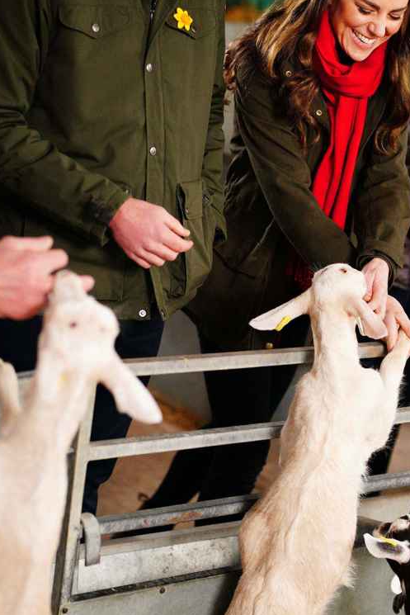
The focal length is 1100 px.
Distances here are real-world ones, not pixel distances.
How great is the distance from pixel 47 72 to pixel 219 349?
32.1 inches

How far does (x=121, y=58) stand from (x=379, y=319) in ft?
2.26

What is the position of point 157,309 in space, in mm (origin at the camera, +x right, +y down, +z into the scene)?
(-96, 3, 2222)

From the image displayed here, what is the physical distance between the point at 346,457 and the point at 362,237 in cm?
67

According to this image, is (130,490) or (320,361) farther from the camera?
(130,490)

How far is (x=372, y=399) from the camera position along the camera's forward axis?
207cm

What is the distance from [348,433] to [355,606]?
0.58 metres

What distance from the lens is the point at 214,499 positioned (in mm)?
2374

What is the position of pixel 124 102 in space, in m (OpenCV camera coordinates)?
(-0.15, -0.38, 2.08)

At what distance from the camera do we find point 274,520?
2.02 meters

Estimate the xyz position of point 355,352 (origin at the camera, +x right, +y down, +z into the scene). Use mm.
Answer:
(287, 85, 2093)

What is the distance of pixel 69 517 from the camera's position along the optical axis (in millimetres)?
1902

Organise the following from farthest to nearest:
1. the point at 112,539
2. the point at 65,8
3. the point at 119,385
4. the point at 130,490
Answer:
the point at 130,490 → the point at 112,539 → the point at 65,8 → the point at 119,385

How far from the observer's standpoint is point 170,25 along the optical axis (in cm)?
212

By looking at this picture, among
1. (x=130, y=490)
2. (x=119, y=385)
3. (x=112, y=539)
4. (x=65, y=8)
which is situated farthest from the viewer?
(x=130, y=490)

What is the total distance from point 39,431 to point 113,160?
0.76 m

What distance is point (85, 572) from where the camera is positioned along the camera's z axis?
201 cm

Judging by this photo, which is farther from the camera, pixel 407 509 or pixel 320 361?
pixel 407 509

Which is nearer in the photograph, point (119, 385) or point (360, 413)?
point (119, 385)

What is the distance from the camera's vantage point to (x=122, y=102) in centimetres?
208

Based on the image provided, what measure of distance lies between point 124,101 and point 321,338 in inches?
22.8

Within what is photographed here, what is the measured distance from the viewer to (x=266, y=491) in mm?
2093

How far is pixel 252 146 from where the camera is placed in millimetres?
2474
